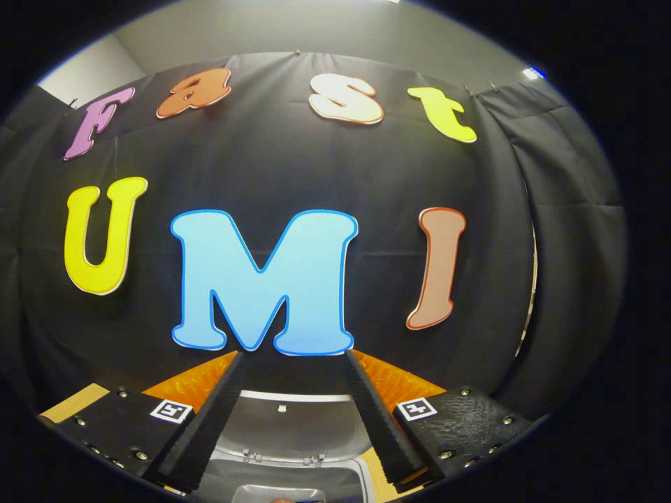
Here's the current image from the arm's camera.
- Less than 10 centimetres between the lens and point [117, 335]? (Y/N)
- N
- From this vantage point, how far off is point [106, 240]? Report lengths in cm. Roughly is fine. Don't use digits.
- twenty-seven centimetres
- How far away from the viewer does point [467, 173] sit? Report lengths in cm. Roughly is fine. Don't use digits.
- forty-seven centimetres
- Depth check: is point [280, 104] in front of point [449, 177] from the camera's point of view? (Y/N)
- Y
